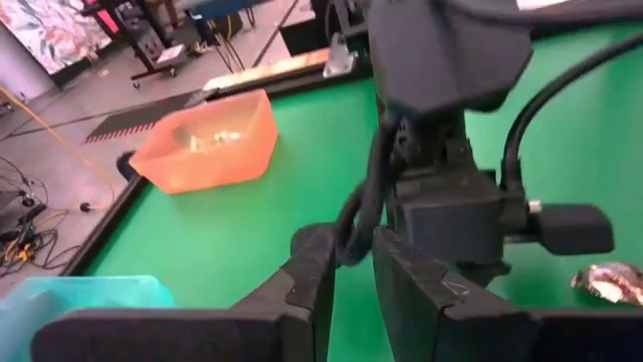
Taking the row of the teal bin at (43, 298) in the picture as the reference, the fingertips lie above it.
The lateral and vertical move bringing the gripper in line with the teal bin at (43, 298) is 0.295 m left and 0.165 m down.
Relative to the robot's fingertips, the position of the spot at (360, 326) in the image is lower.
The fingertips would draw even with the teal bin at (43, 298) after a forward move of 0.170 m.
